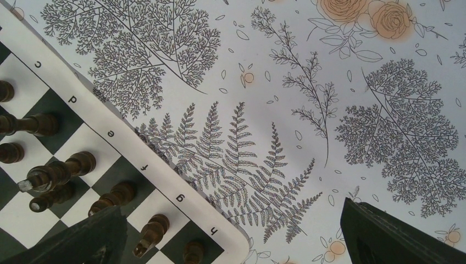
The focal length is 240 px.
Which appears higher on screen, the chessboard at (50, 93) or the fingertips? The chessboard at (50, 93) is higher in the picture.
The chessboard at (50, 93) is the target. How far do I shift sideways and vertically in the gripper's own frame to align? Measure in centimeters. It's 14.5 centimeters to the left and 2.3 centimeters up.
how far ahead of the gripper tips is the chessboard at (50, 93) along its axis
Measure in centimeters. Roughly 9.9 centimeters.
